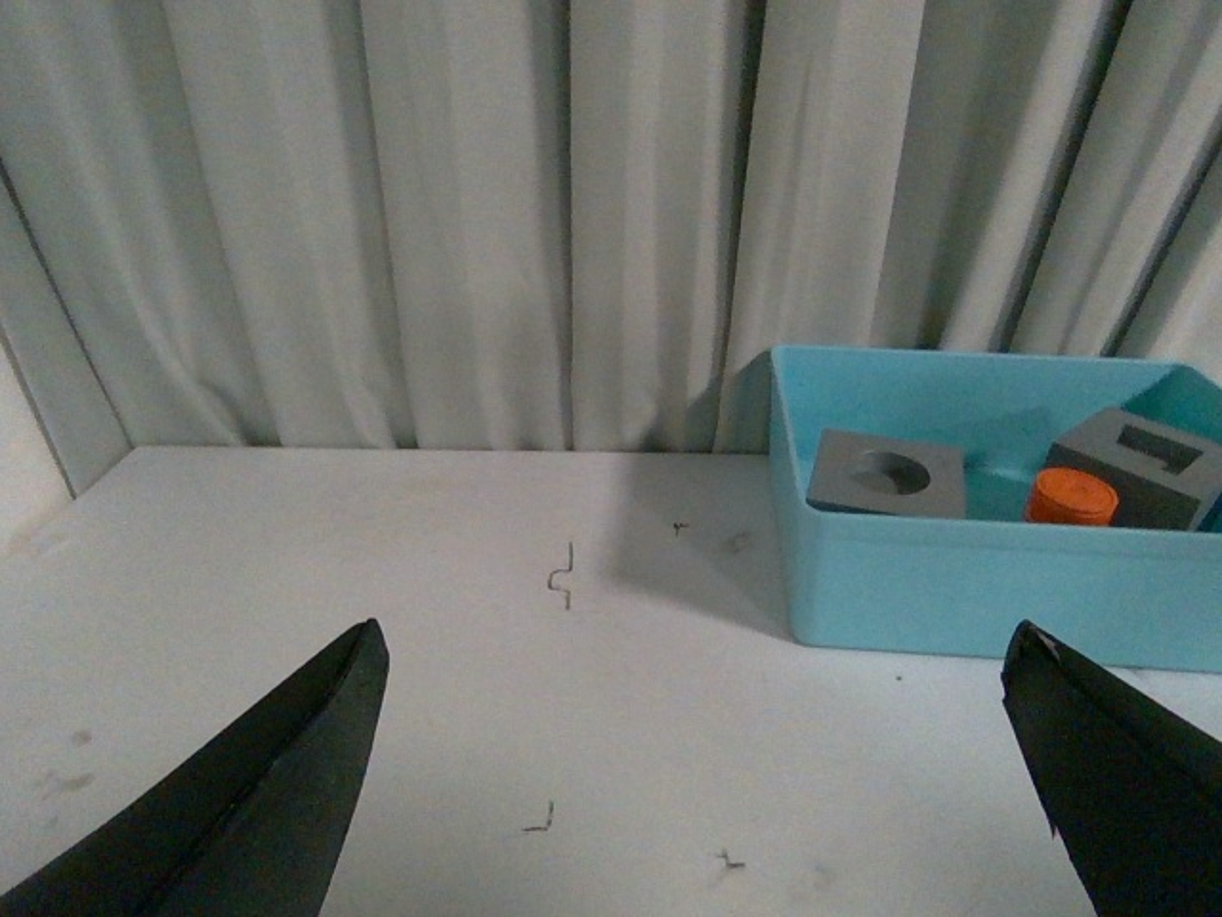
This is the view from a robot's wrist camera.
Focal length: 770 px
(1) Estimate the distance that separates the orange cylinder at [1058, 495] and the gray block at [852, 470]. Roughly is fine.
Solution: 5 inches
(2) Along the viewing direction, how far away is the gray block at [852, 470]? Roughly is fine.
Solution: 19 inches
